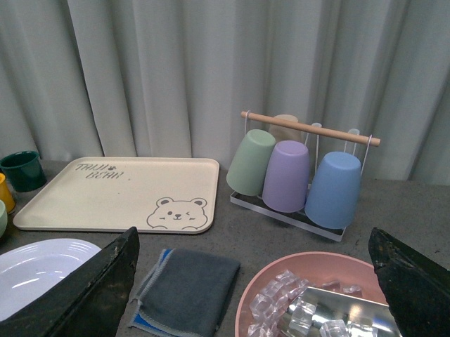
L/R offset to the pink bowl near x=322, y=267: 0.109 m to the right
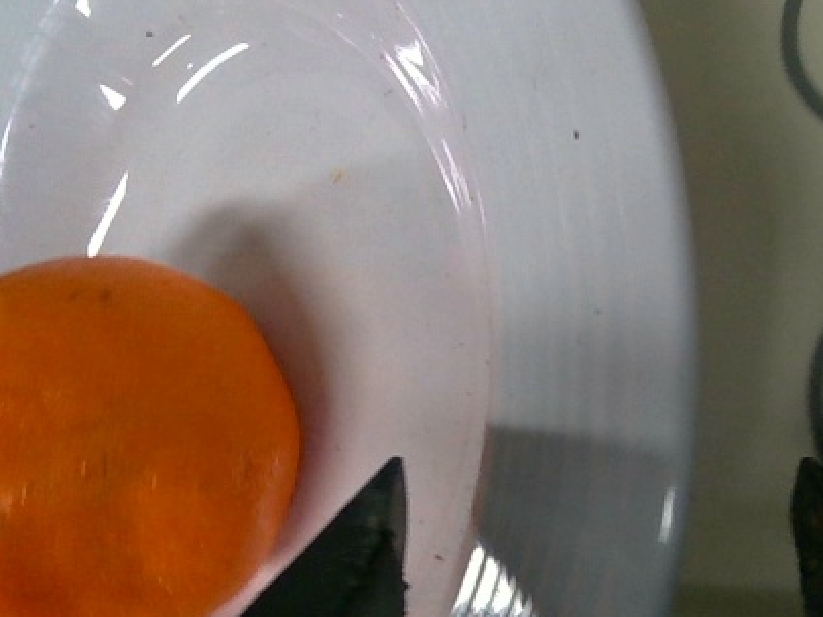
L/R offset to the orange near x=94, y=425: 0.071 m to the left
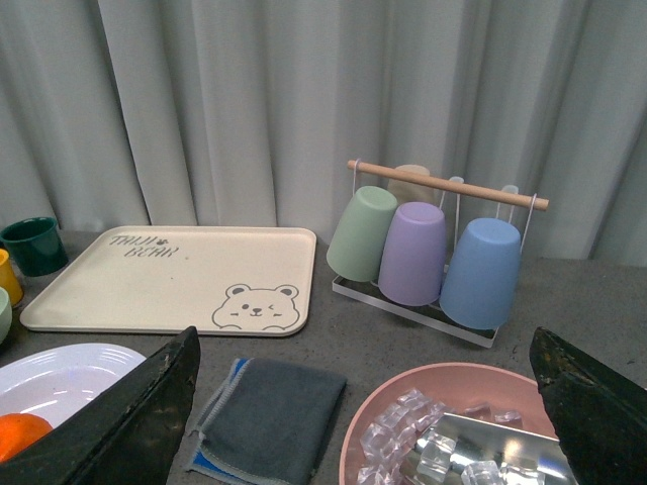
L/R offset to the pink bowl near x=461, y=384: 0.107 m to the right
